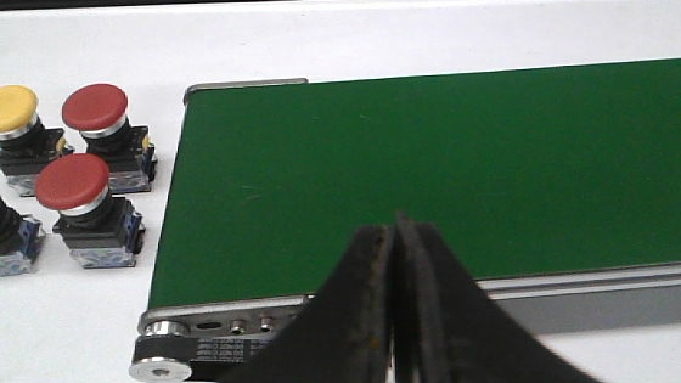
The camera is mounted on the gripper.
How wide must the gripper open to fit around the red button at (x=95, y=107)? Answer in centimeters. 3.8 cm
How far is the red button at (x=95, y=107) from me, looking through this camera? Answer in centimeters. 36.6 cm
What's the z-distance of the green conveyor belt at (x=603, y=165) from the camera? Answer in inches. 13.5 in
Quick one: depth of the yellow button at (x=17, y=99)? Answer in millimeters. 369 mm
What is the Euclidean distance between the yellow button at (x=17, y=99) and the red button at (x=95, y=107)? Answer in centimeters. 5.0 cm
